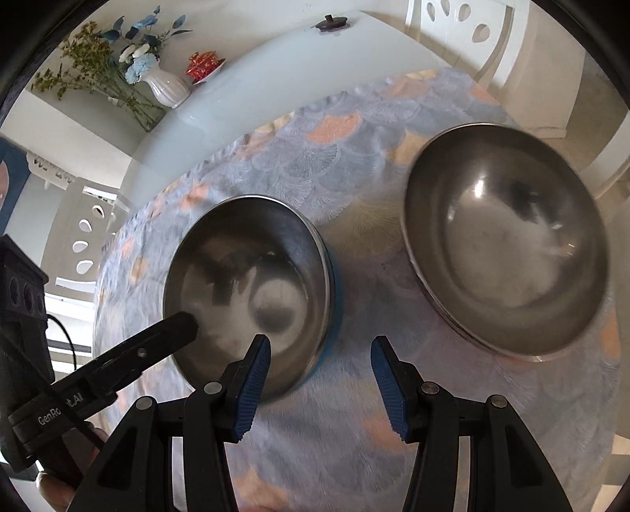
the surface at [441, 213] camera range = 113 mm
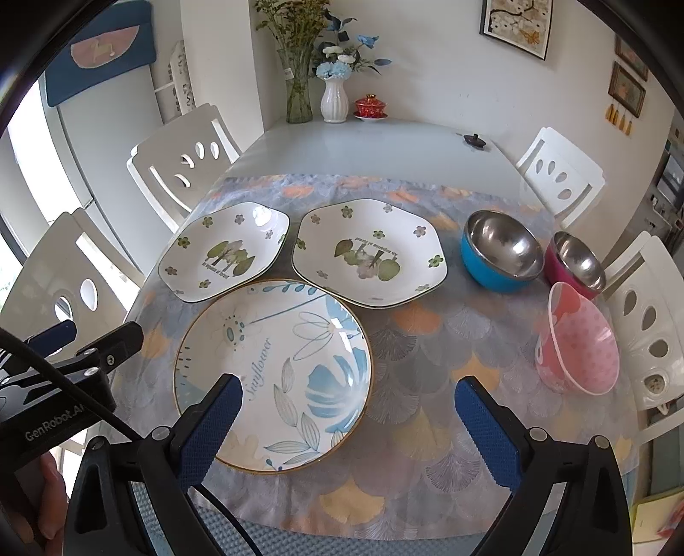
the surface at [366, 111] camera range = 689 mm
